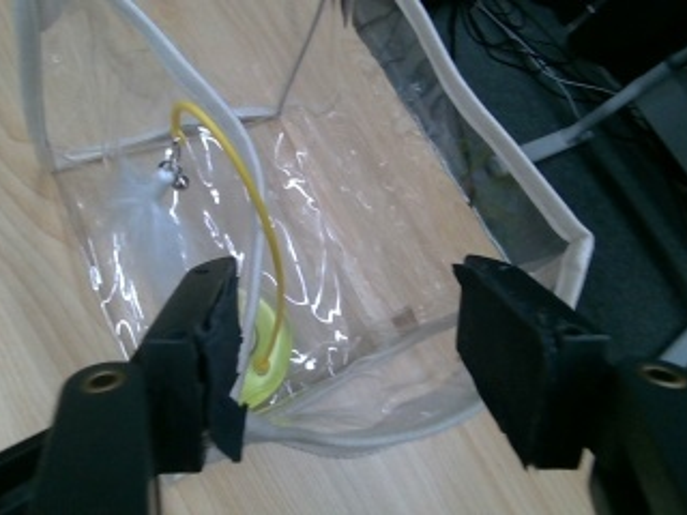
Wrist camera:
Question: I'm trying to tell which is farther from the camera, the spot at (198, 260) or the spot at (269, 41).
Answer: spot at (269, 41)

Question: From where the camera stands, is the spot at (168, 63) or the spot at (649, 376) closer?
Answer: spot at (649, 376)

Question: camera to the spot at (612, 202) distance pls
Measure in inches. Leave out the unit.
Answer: 65

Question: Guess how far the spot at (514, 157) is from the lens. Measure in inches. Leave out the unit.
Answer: 8

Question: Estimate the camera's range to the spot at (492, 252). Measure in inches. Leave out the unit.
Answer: 19

